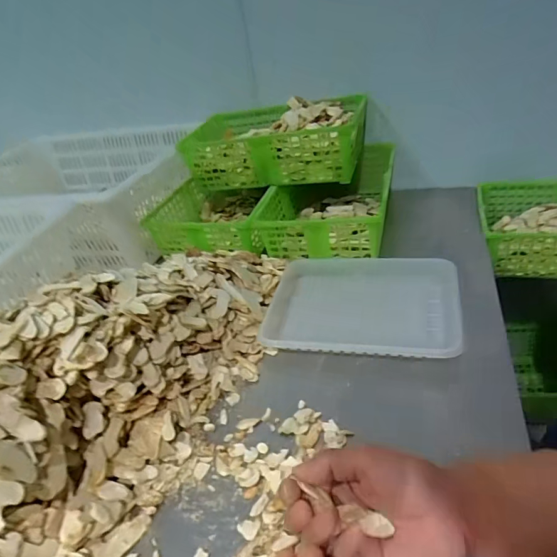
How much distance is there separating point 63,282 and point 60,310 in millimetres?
63

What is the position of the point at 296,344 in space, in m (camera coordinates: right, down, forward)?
(0.024, 0.086, 0.556)

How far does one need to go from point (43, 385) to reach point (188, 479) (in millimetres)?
181

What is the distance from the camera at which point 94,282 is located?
0.517 metres

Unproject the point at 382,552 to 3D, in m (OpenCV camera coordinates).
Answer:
(0.074, 0.196, 0.301)

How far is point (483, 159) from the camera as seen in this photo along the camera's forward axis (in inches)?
43.47

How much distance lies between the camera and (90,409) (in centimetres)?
47.5

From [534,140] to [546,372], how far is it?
0.583 metres

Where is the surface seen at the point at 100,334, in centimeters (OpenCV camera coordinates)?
(-19.6, 6.1, 46.5)

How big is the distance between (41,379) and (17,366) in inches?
1.09

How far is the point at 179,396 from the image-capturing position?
523mm

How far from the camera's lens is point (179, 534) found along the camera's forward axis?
16.01 inches

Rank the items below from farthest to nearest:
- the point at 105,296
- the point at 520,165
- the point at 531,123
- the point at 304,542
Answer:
1. the point at 520,165
2. the point at 531,123
3. the point at 105,296
4. the point at 304,542

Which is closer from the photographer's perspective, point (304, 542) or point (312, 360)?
point (304, 542)

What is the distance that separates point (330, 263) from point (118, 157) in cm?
71.9

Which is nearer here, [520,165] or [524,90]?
[524,90]

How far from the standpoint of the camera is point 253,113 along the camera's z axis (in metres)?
0.974

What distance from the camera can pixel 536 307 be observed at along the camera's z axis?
995 mm

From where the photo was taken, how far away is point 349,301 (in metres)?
0.680

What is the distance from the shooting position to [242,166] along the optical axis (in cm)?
82.0

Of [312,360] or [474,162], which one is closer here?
[312,360]

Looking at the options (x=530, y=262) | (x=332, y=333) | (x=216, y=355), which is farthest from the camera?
(x=530, y=262)

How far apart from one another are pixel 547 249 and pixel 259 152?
54.3cm
